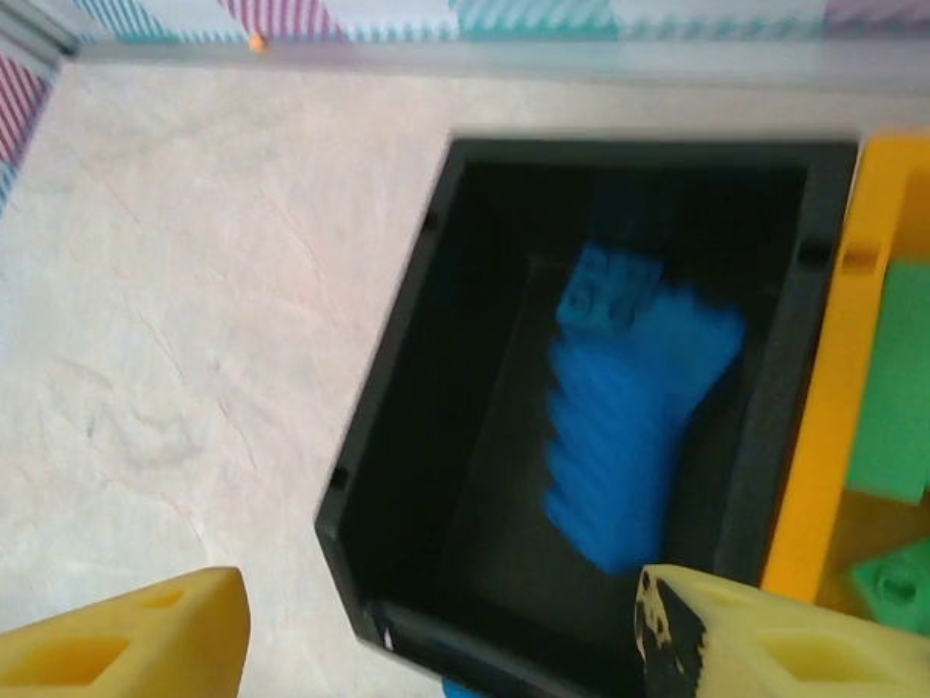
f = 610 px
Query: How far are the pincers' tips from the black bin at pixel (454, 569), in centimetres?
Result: 15.7 cm
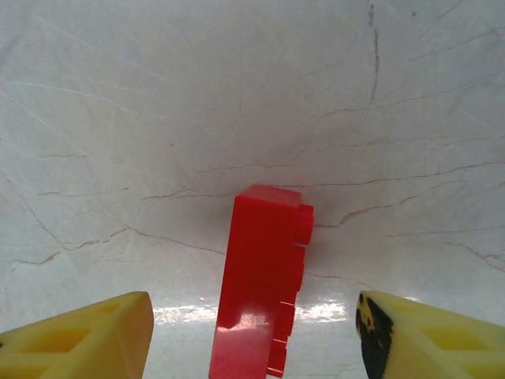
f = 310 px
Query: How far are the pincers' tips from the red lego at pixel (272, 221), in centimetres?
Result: 2.7 cm
